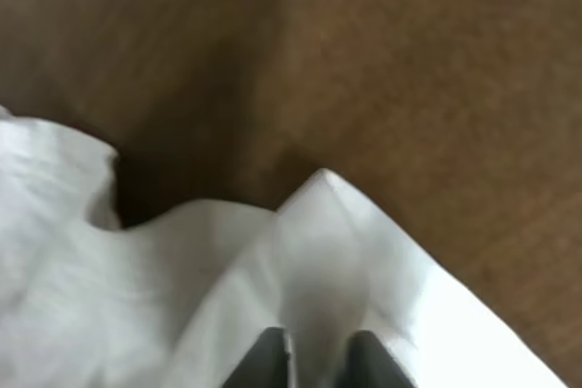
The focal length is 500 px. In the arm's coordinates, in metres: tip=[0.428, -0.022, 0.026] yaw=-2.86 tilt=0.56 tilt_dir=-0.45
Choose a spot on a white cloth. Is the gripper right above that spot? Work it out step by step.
White cloth: pixel (74, 327)
Where the gripper would land: (370, 304)
Error right in the image ~ -0.108 m
Error up in the image ~ -0.025 m
Image right, in the arm's axes = (cos(yaw), sin(yaw)) = (cos(-2.86), sin(-2.86)) = (-0.961, -0.278)
Image up, in the arm's axes = (-sin(yaw), cos(yaw)) = (0.278, -0.961)
Move = error right * image right + error up * image up = -0.108 * (-0.961, -0.278) + (-0.025) * (0.278, -0.961) = (0.097, 0.054) m
Target = tip + move = (0.428, -0.022) + (0.097, 0.054) = (0.525, 0.032) m
Length of the move = sqrt(0.097**2 + 0.054**2) = 0.111 m
Lined up (within 0.02 m)? 0.111 >= 0.02, so no
